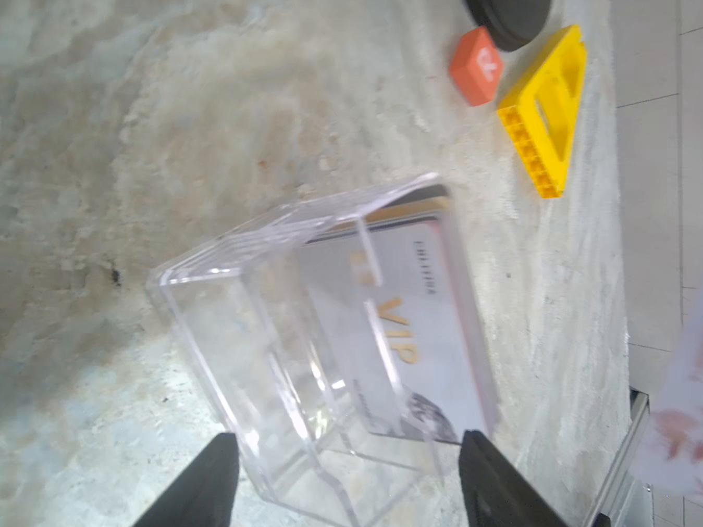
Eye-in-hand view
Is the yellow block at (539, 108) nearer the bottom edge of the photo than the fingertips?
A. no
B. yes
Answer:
A.
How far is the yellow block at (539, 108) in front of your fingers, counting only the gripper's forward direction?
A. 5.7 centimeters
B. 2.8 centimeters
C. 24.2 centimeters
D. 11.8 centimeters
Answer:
C.
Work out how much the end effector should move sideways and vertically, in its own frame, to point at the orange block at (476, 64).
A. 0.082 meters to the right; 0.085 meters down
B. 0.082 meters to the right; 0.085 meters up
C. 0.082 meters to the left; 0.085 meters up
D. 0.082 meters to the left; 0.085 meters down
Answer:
B.
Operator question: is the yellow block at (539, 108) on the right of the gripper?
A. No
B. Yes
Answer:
B.
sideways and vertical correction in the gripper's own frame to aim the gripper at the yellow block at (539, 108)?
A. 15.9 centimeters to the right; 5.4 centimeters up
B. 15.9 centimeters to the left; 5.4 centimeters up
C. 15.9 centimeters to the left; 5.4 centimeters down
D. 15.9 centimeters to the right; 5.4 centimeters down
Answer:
A.
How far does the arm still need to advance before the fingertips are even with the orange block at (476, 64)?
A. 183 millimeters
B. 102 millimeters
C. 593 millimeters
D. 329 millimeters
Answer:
A.
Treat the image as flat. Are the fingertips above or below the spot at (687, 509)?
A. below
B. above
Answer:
B.
